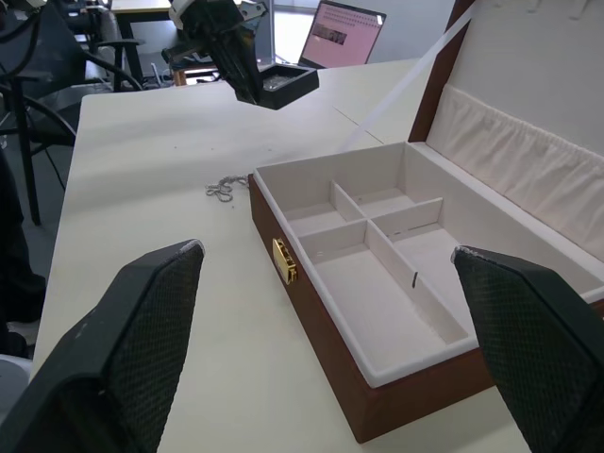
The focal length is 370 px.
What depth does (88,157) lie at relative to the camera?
0.470 meters

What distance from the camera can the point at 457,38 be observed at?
1.072ft

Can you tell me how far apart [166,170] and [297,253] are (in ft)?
0.883

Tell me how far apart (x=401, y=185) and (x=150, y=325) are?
13.67 inches

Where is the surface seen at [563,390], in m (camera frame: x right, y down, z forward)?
(0.046, 0.029, 0.063)

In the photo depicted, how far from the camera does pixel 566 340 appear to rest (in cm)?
6.2

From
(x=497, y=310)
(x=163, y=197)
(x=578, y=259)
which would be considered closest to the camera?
(x=497, y=310)

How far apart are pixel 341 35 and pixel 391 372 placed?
50.13 inches

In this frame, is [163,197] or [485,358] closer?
[485,358]

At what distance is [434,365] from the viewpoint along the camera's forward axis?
17.8cm

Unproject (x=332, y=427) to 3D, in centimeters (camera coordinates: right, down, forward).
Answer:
(1.8, 11.6, 21.1)

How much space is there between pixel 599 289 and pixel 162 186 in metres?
0.395

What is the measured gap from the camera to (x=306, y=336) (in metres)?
0.259

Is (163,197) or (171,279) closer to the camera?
(171,279)

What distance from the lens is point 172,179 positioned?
0.425m

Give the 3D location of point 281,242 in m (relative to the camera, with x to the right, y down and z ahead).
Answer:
(-0.014, 0.012, 0.262)

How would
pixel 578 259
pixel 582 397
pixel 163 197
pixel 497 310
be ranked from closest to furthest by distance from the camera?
pixel 582 397 < pixel 497 310 < pixel 578 259 < pixel 163 197

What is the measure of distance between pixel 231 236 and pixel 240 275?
5.2cm

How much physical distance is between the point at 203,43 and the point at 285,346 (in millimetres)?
291

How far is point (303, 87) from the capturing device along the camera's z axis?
1.332ft

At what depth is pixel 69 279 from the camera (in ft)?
0.990

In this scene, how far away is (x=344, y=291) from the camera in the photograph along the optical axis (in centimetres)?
28.1

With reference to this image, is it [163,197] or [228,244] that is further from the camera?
[163,197]
